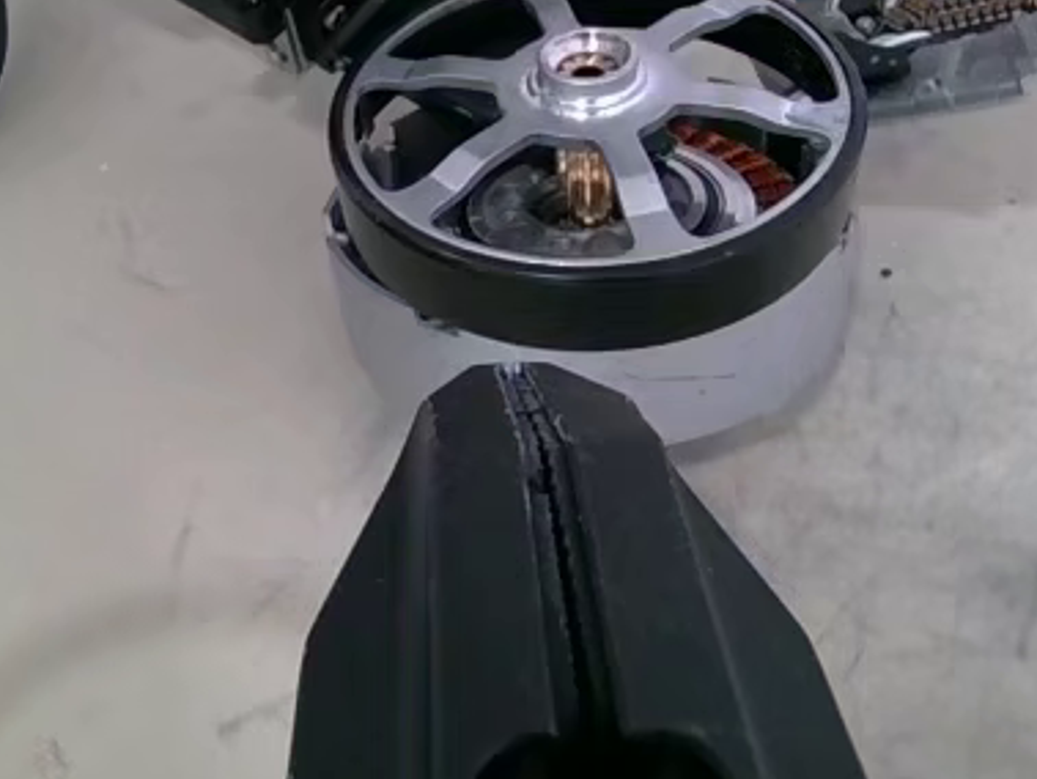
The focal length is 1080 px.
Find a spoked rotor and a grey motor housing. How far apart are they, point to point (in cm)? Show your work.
Spoked rotor: pixel (591, 152), depth ≈ 16.7 cm
Grey motor housing: pixel (646, 377), depth ≈ 16.7 cm
Offset across the image ≈ 3.6 cm
Depth offset = 16.7 − 16.7 = 0.0 cm
Total distance = √(offset across the image² + depth offset²) = √(3.6² + 0.0²) = 3.6 cm
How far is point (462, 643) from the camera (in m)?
0.060
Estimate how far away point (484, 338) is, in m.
0.170
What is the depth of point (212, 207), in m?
0.246
